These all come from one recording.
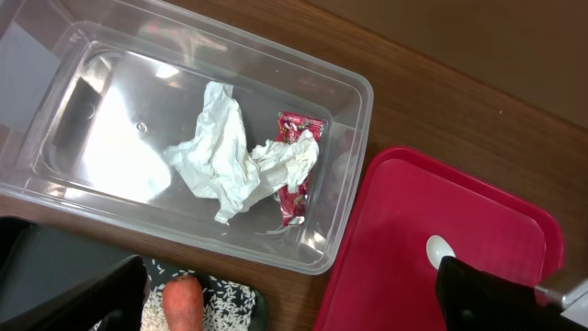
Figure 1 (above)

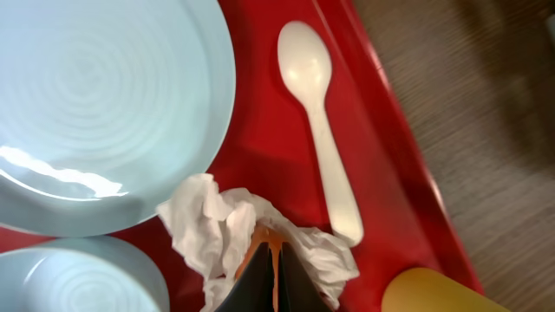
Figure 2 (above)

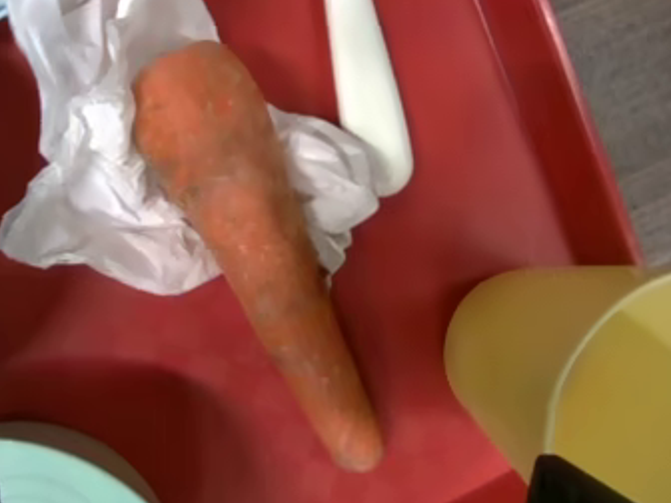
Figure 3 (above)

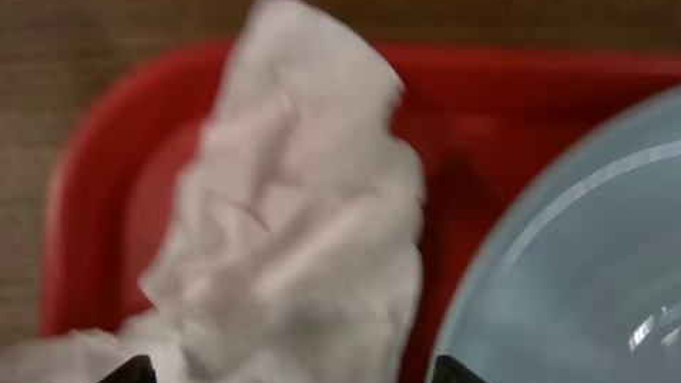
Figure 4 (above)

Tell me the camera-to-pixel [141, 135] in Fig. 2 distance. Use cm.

Around 17.7 centimetres.

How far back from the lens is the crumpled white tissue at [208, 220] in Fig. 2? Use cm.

The camera is 15.0 centimetres from the crumpled white tissue at [208, 220] in Fig. 2.

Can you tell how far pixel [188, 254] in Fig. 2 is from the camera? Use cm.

Depth: 14.7 centimetres.

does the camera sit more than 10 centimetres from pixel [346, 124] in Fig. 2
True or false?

True

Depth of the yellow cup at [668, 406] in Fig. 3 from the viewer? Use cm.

Depth: 19.9 centimetres.

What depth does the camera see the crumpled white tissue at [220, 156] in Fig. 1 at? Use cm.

The depth is 31.4 centimetres.

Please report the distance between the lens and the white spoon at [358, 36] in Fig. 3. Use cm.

The depth is 21.0 centimetres.

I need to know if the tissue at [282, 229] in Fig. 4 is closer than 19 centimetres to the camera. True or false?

True

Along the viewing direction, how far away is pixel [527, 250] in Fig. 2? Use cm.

Depth: 23.2 centimetres.

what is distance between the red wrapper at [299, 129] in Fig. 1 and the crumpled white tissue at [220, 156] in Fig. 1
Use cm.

9.3 centimetres

